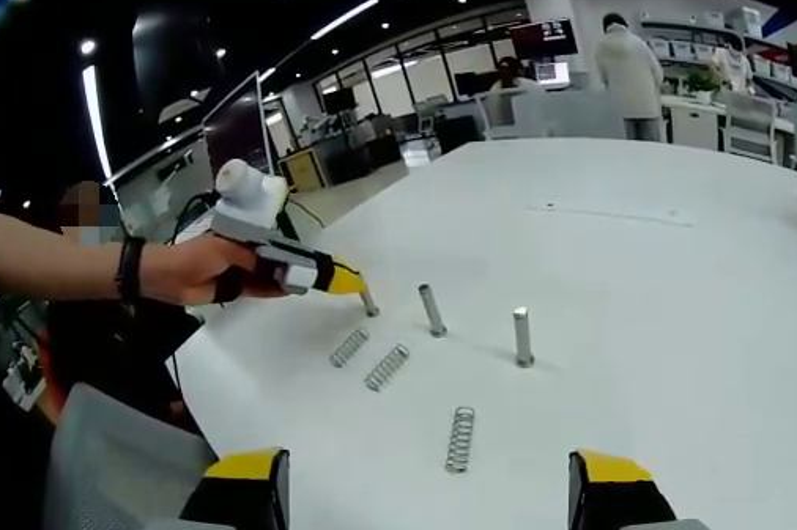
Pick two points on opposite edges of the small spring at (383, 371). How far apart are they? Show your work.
Real size ≈ 5.6 cm
Edge pixels: (368, 387), (407, 348)
Size in pixels = √((407 − 368)² + (387 − 348)²) = 55 px
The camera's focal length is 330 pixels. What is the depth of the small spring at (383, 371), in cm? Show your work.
Depth = focal length × real size ÷ size in pixels = 330 × 5.6 ÷ 55 = 33.6 cm
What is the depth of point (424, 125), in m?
4.860
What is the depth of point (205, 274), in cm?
27.4
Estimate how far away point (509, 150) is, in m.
0.937
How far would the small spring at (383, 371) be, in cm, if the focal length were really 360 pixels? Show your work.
Depth = focal length × real size ÷ size in pixels = 360 × 5.6 ÷ 55 = 36.7 cm
